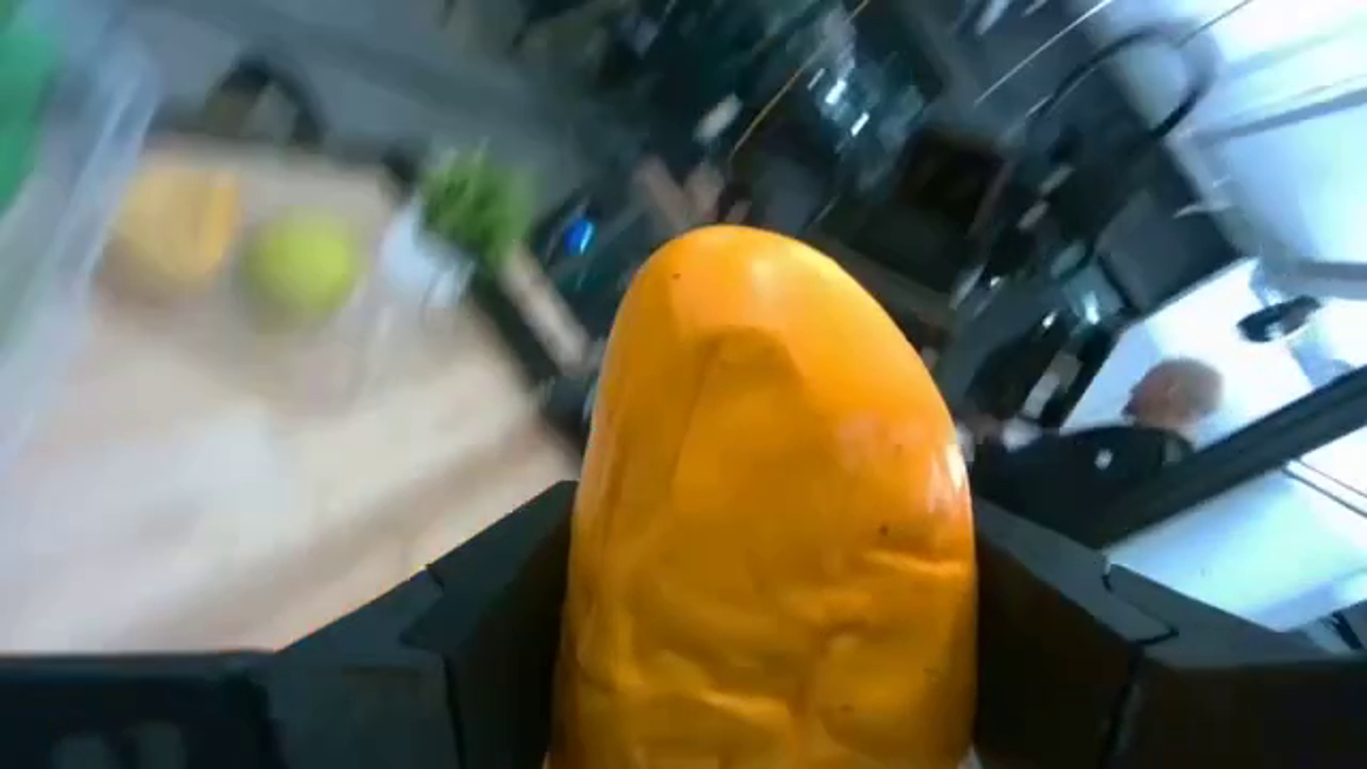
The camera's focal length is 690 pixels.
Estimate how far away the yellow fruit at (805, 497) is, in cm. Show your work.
True size: about 4.5 cm
Edges: (577, 497), (968, 497)
Size in the image = 968 - 577 = 391 px
Depth = focal length * true size / size in the image = 690 * 4.5 / 391 = 7.9 cm
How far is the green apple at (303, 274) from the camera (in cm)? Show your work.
True size: about 7.8 cm
Edges: (303, 214), (303, 321)
Size in the image = 321 - 214 = 107 px
Depth = focal length * true size / size in the image = 690 * 7.8 / 107 = 50.3 cm
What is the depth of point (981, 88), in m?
3.83
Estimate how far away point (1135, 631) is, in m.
0.06
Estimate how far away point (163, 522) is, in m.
0.37
